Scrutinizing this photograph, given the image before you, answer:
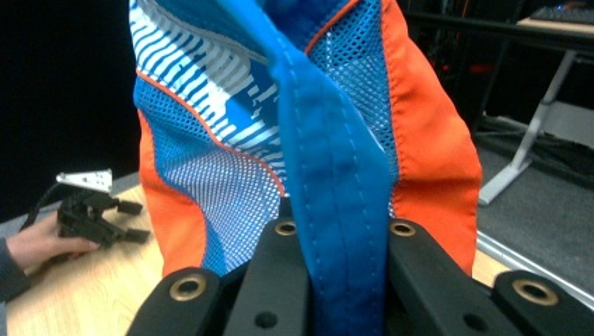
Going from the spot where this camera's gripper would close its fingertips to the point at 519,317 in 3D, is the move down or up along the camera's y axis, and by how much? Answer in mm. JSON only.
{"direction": "down", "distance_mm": 19}

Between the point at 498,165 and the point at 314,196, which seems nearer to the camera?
the point at 314,196

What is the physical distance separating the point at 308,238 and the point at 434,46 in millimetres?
2071

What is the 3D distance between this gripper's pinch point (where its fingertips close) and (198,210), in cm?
5.0

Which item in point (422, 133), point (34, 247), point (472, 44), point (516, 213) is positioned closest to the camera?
point (422, 133)

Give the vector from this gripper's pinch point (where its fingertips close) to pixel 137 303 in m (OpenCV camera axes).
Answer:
(-0.244, 0.195, 0.336)

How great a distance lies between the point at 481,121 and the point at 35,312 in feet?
7.301

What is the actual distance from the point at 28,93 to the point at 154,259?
0.537 metres

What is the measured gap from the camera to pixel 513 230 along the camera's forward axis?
125.6 centimetres

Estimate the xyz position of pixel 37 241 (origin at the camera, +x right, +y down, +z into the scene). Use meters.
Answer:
(-0.390, 0.111, 0.454)

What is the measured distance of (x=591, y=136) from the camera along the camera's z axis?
1.287 m

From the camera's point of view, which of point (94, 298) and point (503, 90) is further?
point (503, 90)

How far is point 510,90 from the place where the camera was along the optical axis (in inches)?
68.13

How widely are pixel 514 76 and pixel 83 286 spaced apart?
6.784 feet

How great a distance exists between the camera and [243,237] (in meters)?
0.110

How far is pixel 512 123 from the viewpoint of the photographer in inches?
72.47

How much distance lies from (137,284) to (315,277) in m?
0.507

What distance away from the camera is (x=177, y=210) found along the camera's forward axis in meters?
0.125

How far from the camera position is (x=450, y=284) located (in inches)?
2.23

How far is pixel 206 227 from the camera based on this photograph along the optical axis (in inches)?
4.65

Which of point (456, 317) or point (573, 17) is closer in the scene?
point (456, 317)

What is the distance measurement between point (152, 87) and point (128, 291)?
1.518 feet

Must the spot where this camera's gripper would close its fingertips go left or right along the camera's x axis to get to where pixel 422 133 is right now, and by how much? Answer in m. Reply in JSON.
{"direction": "right", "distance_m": 0.036}

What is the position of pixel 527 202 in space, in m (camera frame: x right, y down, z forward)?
(1.056, 0.159, 1.381)

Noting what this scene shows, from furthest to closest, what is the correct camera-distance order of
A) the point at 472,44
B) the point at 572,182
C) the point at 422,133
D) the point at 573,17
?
the point at 472,44, the point at 572,182, the point at 573,17, the point at 422,133

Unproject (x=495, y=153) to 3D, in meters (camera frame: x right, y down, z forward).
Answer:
(1.122, -0.081, 1.708)

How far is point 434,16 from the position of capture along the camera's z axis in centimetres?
101.9
